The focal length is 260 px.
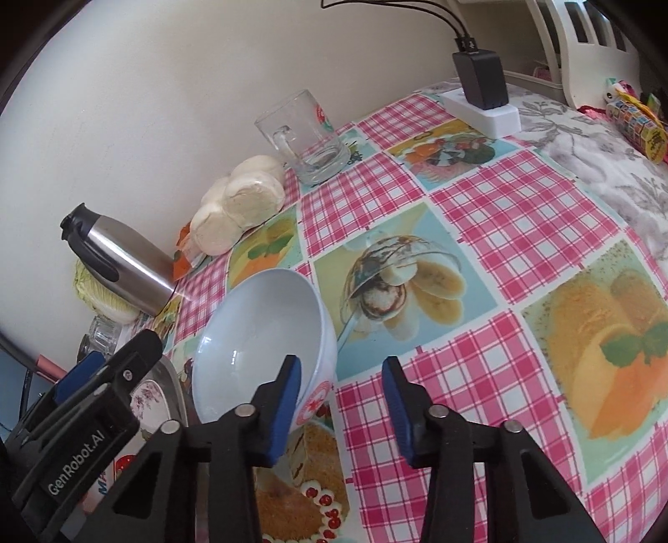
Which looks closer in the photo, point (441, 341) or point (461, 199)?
point (441, 341)

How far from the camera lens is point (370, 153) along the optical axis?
11.48 inches

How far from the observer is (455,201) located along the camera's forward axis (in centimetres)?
18.4

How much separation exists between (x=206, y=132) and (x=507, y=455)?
566 mm

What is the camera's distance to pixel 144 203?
1.414ft

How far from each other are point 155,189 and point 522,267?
62.8 cm

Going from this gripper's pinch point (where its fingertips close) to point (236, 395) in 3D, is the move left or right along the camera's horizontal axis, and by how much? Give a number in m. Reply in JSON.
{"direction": "left", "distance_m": 0.073}

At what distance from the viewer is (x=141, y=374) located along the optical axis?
3.84 inches

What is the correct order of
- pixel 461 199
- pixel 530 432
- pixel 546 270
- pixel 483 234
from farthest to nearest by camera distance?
pixel 461 199, pixel 483 234, pixel 546 270, pixel 530 432

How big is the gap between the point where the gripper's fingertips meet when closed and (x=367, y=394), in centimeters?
3.5

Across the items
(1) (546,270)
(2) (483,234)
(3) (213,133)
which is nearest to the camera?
(1) (546,270)

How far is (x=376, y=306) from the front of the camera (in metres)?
0.17

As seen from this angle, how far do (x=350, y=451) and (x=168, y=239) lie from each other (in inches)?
24.20

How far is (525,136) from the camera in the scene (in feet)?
0.58

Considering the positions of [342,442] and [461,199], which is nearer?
[342,442]

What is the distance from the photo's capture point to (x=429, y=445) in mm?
62

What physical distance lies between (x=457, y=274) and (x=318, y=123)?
0.24 meters

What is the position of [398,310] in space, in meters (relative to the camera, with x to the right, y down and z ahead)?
(0.040, 0.010, 0.165)

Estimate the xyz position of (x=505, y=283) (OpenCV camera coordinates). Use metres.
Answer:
(0.103, -0.006, 0.134)

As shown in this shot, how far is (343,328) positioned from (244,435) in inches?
4.81

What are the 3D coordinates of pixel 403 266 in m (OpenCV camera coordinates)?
(0.047, -0.020, 0.181)

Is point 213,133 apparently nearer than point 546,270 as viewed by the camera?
No

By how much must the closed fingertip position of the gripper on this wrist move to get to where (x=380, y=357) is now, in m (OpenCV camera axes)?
(0.025, 0.003, 0.026)

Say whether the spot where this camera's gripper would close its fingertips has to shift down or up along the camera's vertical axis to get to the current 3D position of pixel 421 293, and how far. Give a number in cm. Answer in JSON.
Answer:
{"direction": "up", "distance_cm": 3.7}

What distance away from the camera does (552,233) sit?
0.418 feet

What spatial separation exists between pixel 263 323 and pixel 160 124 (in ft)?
1.57

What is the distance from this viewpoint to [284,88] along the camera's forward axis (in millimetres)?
348
